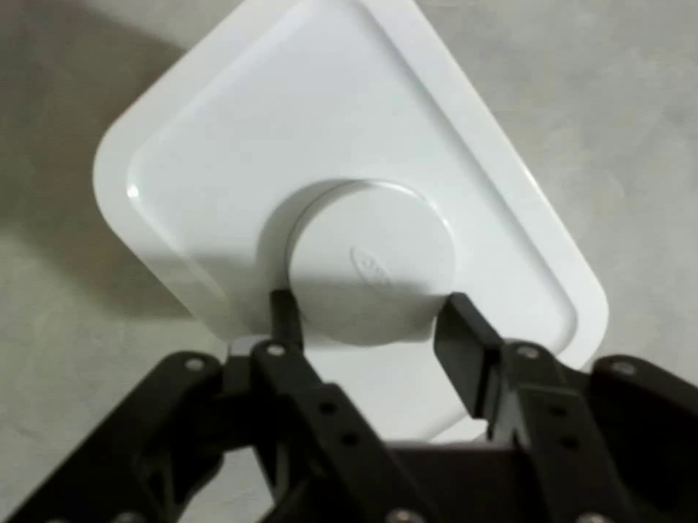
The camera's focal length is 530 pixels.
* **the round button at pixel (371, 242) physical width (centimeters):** 5.0
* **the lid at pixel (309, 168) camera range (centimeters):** 15.9
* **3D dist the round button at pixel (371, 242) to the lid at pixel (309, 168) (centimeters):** 2.9
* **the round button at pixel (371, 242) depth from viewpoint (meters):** 0.157
